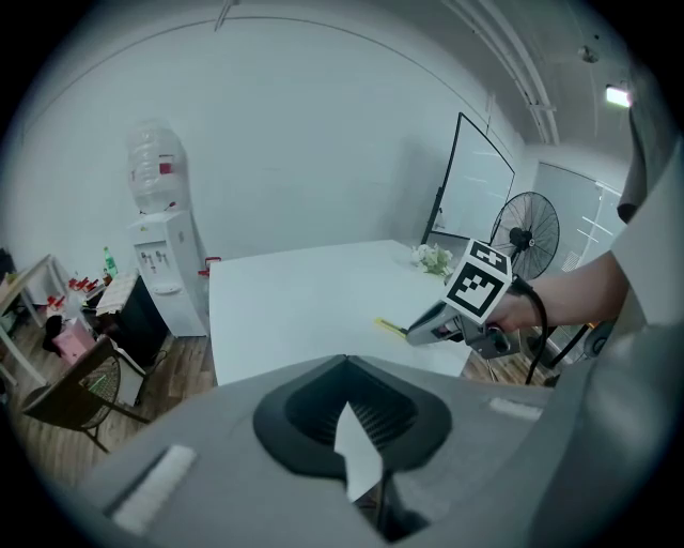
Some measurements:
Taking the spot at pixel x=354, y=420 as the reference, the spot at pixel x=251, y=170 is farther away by 23.7 in.
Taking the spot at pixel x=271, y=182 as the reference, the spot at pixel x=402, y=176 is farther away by 9.6 in.
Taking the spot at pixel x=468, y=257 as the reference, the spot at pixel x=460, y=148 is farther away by 24.6 in.
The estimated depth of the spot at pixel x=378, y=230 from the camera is 50.8 in.
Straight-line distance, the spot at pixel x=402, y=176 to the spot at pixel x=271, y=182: 37.1 in.
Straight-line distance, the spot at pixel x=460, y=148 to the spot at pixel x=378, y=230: 34.0 in.
